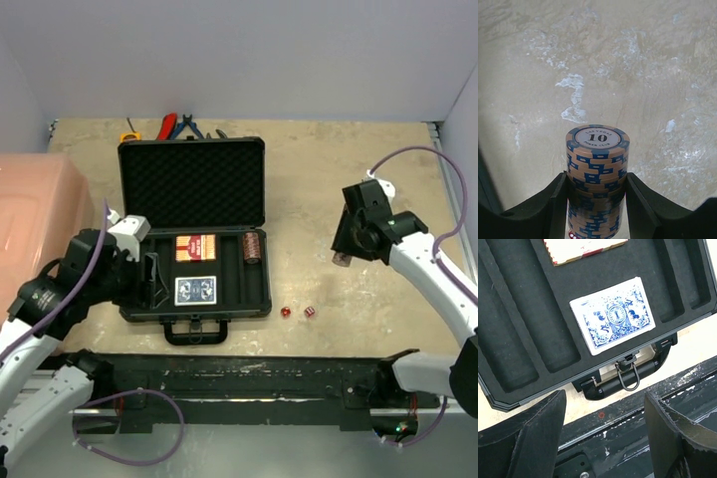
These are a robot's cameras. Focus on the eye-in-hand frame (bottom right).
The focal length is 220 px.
[request] If I wanted my jaws lined up with the blue deck at (615, 315), how far would I slide sideways (m)?
[reply] right 0.006 m
[request] After a 0.3 m push forward along its pointing axis, is the end effector still shy of the blue deck at (615, 315)?
[reply] no
